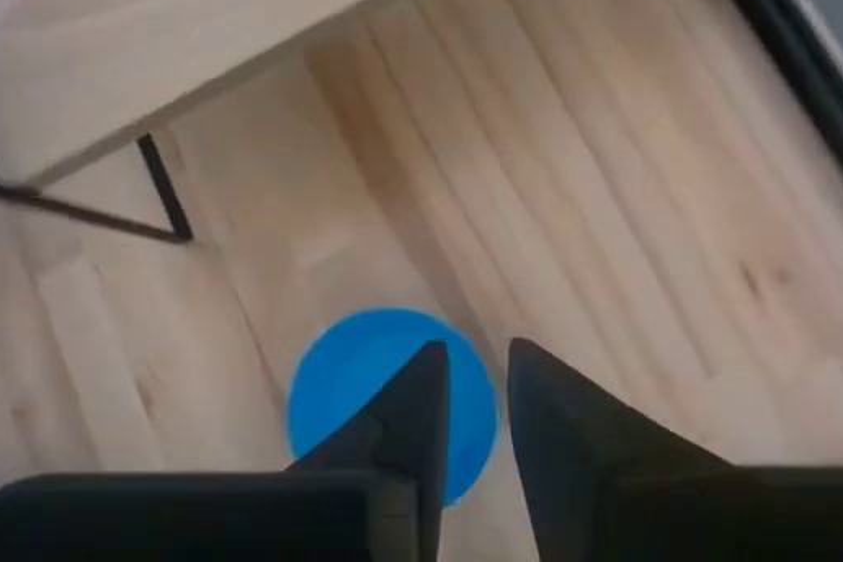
the blue bowl seen at column 366, row 347 camera distance: 35cm
L/R of the blue bowl seen at column 366, row 347 w.r.t. gripper: Left
